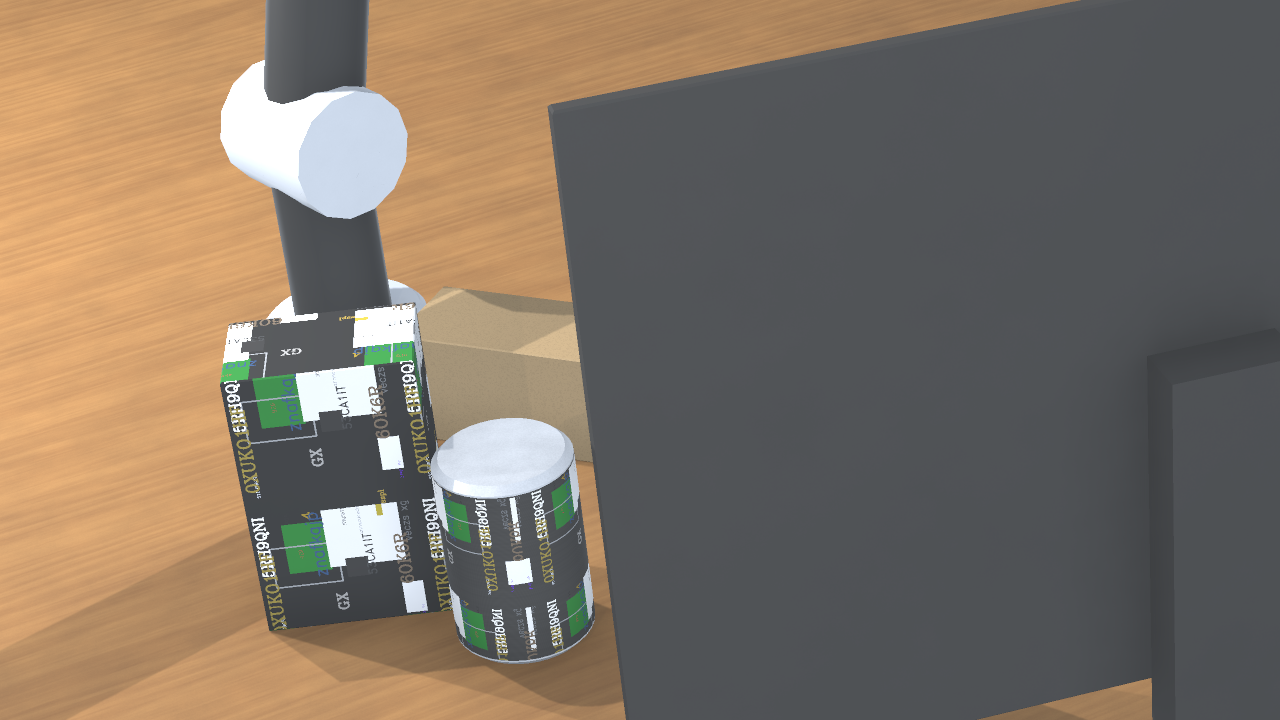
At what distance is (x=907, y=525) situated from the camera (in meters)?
1.145

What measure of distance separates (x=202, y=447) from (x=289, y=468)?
0.241 metres

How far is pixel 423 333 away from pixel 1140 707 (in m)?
0.493

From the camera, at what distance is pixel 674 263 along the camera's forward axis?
1063mm

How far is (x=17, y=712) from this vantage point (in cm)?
148.4

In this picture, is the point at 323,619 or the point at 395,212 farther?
the point at 395,212

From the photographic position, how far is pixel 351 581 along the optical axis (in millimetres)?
1513

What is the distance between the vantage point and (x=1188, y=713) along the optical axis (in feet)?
3.914

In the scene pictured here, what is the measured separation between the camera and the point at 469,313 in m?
1.672

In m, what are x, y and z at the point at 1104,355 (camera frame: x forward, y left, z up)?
(1.131, -0.185, 0.002)

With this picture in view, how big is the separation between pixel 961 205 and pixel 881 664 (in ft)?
0.683

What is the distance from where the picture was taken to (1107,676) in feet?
3.962

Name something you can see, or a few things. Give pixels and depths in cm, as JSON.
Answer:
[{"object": "can", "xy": [513, 540], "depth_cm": 143.4}]

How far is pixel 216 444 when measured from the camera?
5.594ft

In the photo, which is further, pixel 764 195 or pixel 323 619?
pixel 323 619

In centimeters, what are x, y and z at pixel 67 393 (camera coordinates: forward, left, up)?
(177.9, 35.9, -2.1)

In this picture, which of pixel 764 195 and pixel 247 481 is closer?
pixel 764 195

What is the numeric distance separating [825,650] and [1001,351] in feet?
0.482
